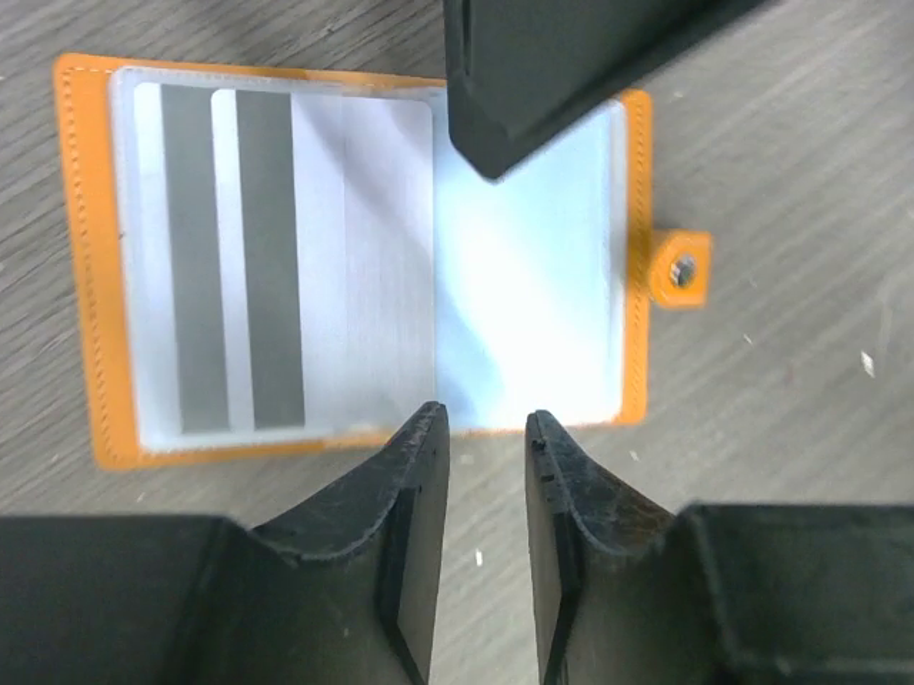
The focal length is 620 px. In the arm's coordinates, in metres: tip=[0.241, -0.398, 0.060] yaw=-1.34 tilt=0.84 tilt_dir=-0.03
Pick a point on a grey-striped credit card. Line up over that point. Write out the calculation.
Grey-striped credit card: at (277, 196)
Going straight down, the gripper lands at: (452, 399)
Error right in the picture ≈ -0.048 m
Error up in the picture ≈ 0.057 m
Picture right, in the arm's axes = (cos(yaw), sin(yaw)) = (cos(-1.34), sin(-1.34)) = (0.229, -0.973)
Picture up, in the arm's axes = (-sin(yaw), cos(yaw)) = (0.973, 0.229)
Move = error right · picture right + error up · picture up = -0.048 · (0.229, -0.973) + 0.057 · (0.973, 0.229) = (0.044, 0.060) m
Target = tip + move = (0.241, -0.398) + (0.044, 0.060) = (0.285, -0.338) m
Distance to move = √(0.044² + 0.060²) = 0.074 m
Lined up before moving (within 0.02 m)? 0.074 ≥ 0.02, so no
